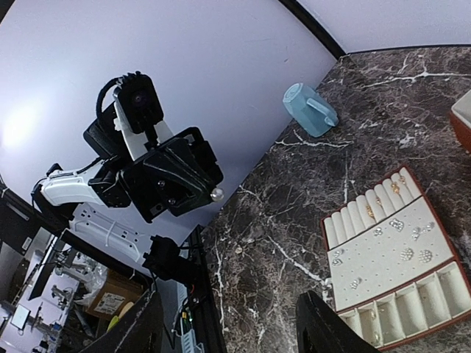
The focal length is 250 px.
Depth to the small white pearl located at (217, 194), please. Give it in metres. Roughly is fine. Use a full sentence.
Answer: In camera coordinates, the small white pearl located at (217, 194) has a depth of 0.19 metres.
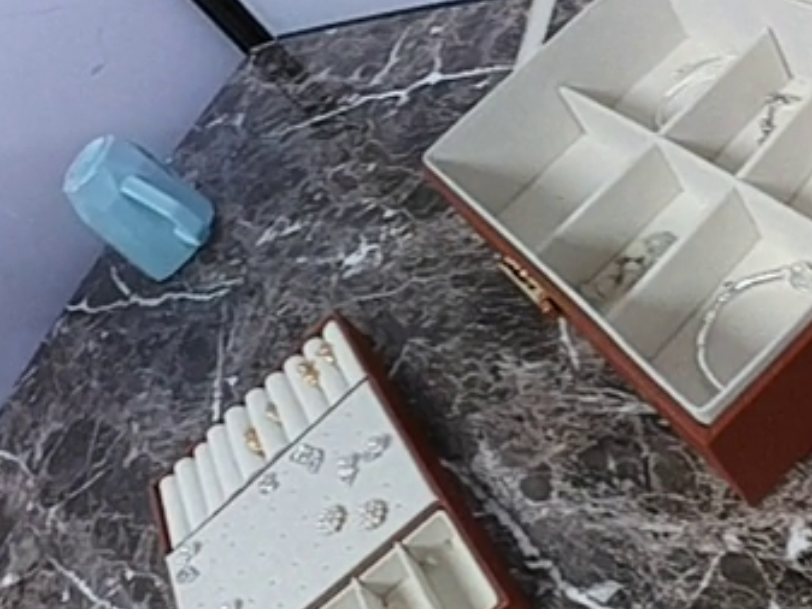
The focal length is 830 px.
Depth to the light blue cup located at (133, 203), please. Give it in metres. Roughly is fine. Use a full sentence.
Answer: In camera coordinates, the light blue cup located at (133, 203) has a depth of 0.61 metres.
